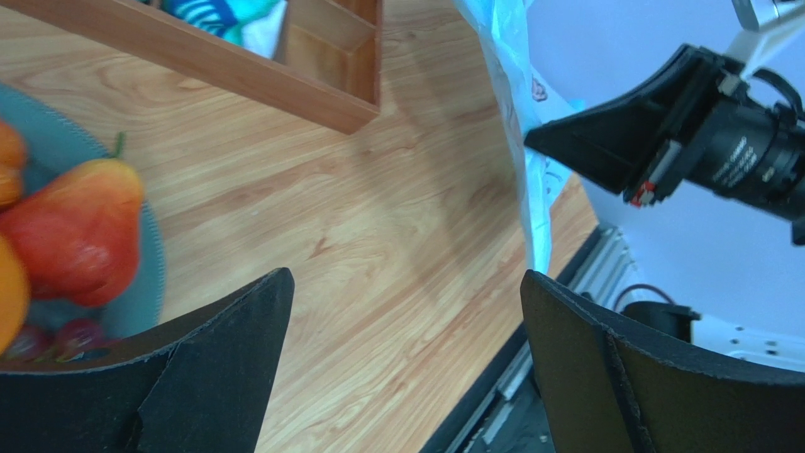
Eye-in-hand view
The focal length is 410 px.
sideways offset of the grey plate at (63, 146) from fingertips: 7.7 in to the left
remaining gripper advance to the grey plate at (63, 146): 3.9 in
